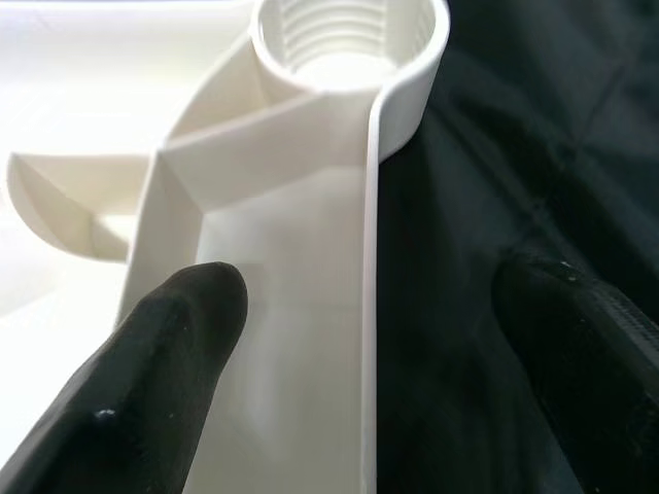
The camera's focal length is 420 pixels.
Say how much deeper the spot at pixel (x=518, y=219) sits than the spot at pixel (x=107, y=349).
Roughly 68 mm
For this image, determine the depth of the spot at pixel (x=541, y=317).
Roughly 79 mm
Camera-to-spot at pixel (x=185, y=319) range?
Roughly 69 mm
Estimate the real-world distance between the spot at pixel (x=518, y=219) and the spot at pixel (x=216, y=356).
Roughly 98 mm
